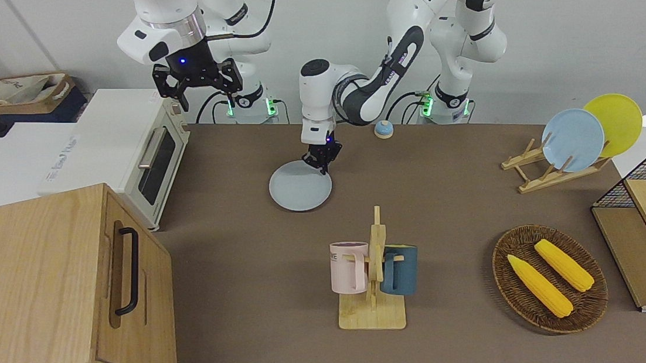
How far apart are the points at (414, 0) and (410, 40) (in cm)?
8.7
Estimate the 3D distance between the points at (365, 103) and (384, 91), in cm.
5.7
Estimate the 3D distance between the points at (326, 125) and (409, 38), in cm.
28.9
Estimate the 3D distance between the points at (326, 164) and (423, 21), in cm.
47.1
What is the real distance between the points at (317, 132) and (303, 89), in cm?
11.3
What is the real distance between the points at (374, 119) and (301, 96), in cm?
19.0
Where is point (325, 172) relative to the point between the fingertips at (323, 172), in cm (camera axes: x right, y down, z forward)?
0.5, 0.1, -1.3
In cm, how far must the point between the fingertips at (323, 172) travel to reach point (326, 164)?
4.4
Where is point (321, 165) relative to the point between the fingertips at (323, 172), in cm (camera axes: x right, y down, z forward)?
-0.3, -1.7, -4.5
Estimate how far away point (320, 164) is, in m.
1.067
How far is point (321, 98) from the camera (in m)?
0.870
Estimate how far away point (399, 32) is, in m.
0.812
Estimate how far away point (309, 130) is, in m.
0.922
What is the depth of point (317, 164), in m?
1.056
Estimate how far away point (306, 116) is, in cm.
92.3
